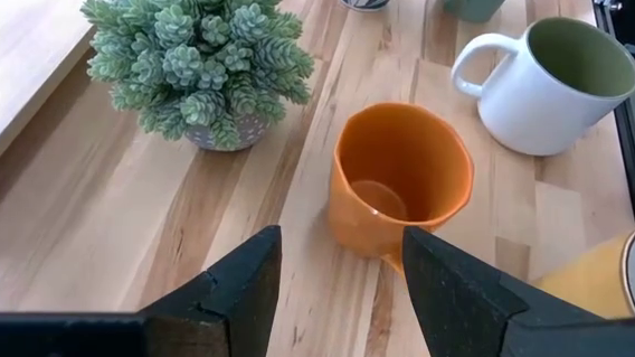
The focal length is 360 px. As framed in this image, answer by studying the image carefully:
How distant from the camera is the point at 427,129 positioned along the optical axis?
0.814ft

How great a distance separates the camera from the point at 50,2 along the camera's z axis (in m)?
0.32

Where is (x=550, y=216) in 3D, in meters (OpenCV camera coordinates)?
(0.212, 0.035, 0.328)

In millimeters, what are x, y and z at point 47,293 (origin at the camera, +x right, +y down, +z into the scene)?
(-189, 81, 249)

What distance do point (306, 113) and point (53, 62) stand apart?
21.7 cm

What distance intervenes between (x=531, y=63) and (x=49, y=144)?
1.341 ft

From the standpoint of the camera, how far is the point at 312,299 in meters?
0.27

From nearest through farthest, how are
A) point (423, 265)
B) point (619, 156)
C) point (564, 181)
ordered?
1. point (423, 265)
2. point (564, 181)
3. point (619, 156)

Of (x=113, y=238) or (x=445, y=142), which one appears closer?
(x=445, y=142)

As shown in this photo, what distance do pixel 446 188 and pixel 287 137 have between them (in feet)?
0.50

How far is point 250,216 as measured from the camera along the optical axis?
0.966ft

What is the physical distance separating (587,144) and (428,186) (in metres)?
0.23

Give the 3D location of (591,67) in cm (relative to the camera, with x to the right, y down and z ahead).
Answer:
(25.2, -10.1, 33.1)

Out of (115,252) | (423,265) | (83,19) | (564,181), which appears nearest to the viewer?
(423,265)

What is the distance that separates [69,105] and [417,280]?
353mm

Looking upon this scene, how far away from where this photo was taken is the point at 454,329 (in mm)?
77

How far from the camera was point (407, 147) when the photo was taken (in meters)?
0.27

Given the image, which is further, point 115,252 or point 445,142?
point 115,252

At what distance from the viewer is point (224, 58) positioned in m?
0.22

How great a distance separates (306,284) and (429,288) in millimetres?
197

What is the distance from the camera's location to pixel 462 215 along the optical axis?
318 millimetres

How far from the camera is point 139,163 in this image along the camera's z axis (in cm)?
30.5

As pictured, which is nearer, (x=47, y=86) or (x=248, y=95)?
(x=248, y=95)
